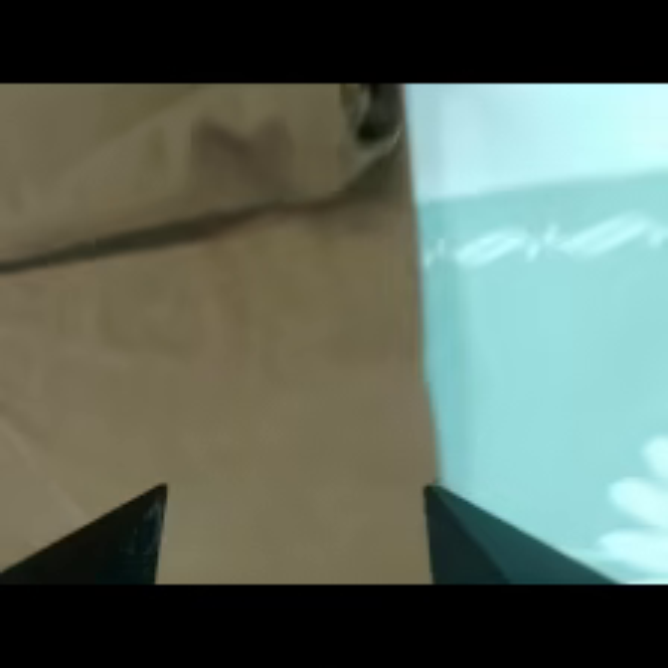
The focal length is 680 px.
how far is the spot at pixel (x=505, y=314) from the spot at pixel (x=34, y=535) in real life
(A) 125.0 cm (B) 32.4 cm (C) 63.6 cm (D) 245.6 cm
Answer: (B)
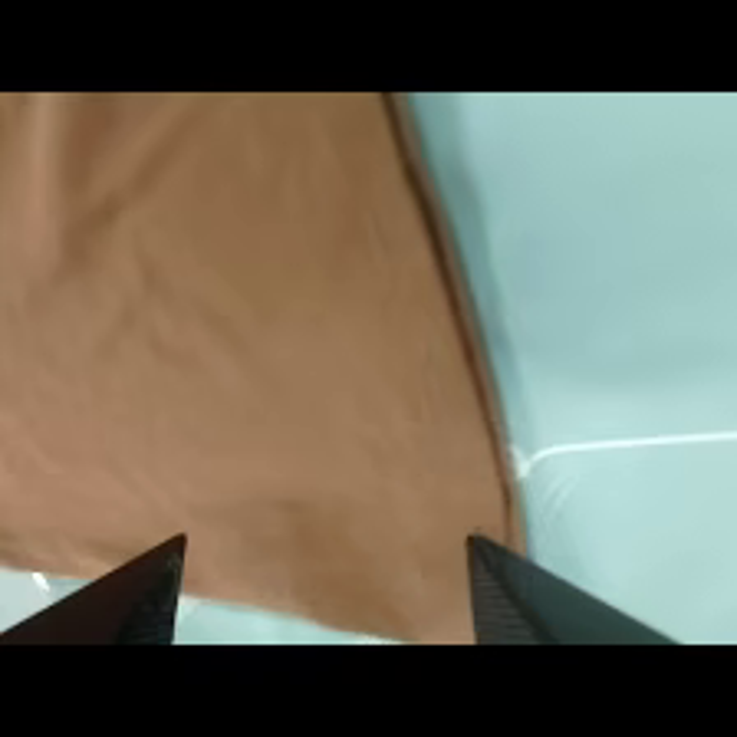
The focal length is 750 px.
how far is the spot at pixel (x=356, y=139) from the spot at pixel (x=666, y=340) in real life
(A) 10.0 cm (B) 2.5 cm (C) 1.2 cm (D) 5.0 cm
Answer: (A)
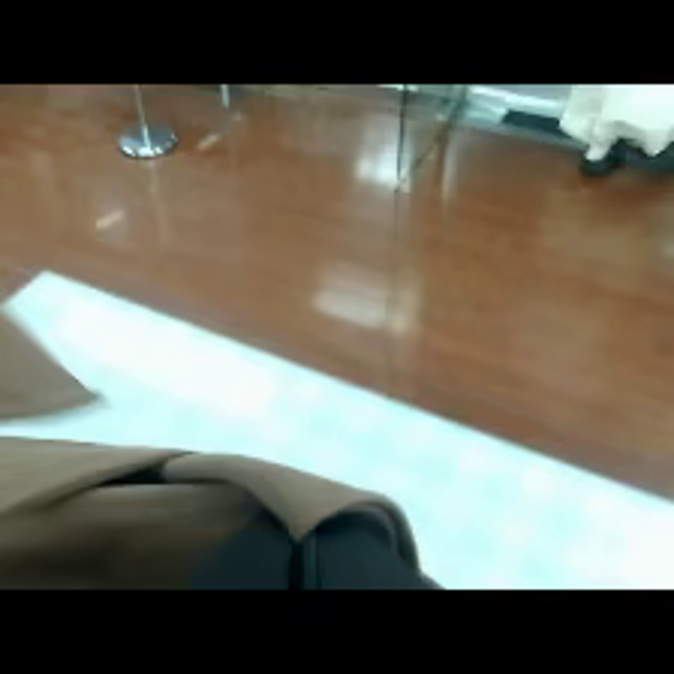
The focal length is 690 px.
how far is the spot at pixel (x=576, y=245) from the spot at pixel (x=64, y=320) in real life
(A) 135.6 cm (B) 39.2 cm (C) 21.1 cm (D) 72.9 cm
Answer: (A)
